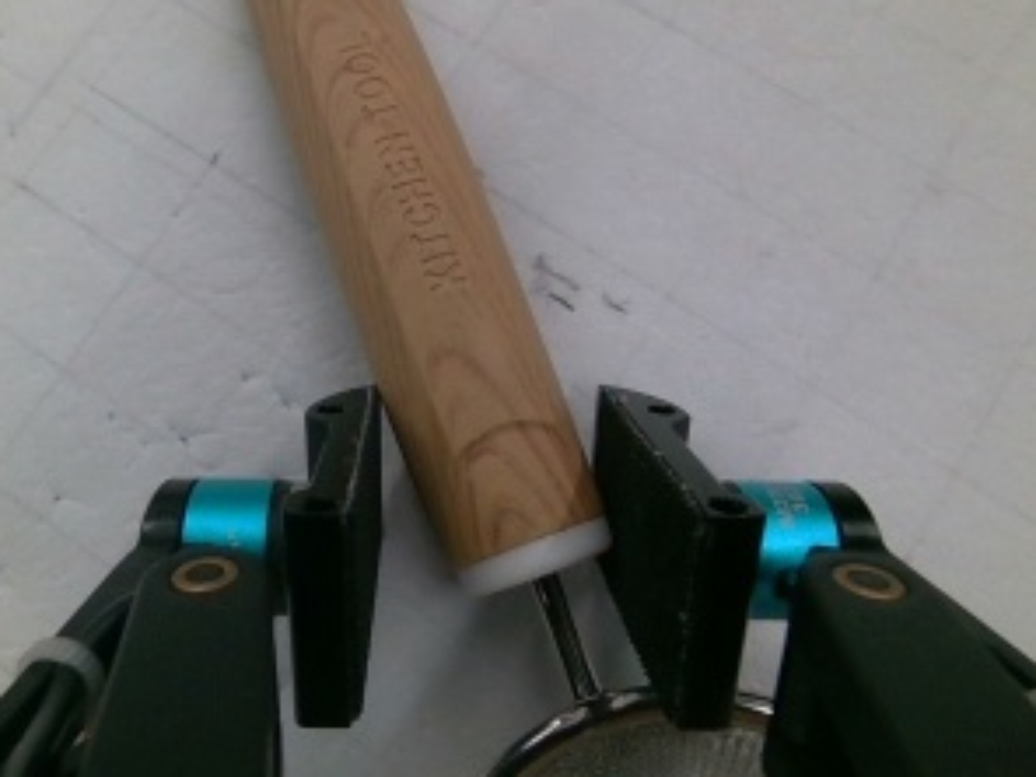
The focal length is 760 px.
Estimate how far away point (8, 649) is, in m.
0.108
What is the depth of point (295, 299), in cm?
11.5
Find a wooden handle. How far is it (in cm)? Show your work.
Position in the image: (460, 362)
Edge pixels: (352, 302), (503, 247)
Size in pixels = sqrt((503 - 352)^2 + (302 - 247)^2) = 161 px
Real size: about 2.0 cm
Depth = focal length * real size / size in pixels = 760 * 2.0 / 161 = 9.4 cm
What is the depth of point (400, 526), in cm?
10.9
